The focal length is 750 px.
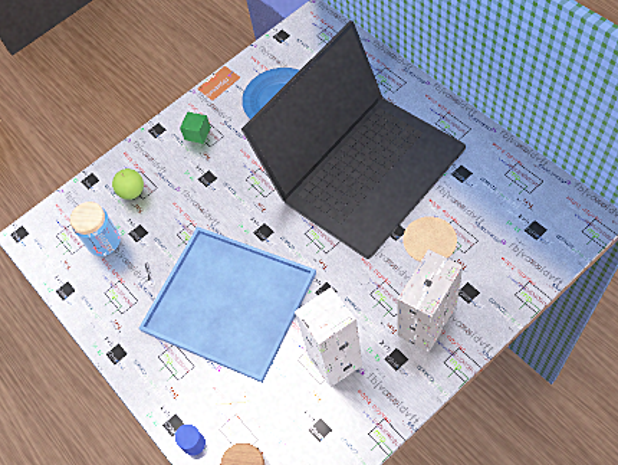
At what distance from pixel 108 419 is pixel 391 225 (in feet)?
4.235

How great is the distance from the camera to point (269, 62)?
1.691m

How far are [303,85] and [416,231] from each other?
347 millimetres

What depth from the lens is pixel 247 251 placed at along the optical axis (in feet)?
4.779

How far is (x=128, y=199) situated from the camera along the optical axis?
5.021 feet

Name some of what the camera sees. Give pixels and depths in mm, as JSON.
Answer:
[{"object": "laptop", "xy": [348, 147], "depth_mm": 1539}, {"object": "tray", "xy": [229, 303], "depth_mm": 1406}, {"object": "cube", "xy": [196, 127], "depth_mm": 1566}, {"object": "box", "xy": [329, 336], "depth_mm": 1133}]

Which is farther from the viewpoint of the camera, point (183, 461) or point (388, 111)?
point (388, 111)

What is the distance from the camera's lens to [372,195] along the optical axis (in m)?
1.478

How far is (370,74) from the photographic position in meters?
1.543

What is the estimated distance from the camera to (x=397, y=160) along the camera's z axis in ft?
4.956

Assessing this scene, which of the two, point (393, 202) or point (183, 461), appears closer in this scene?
point (183, 461)

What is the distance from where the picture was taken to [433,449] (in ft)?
7.059

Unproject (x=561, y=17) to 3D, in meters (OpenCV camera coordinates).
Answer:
(0.398, -0.338, 1.213)

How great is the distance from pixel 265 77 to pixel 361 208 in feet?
1.314

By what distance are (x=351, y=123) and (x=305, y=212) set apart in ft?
0.724

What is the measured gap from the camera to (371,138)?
154.4 cm

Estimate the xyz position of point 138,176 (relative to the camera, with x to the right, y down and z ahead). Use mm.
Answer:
(-346, -114, 1521)
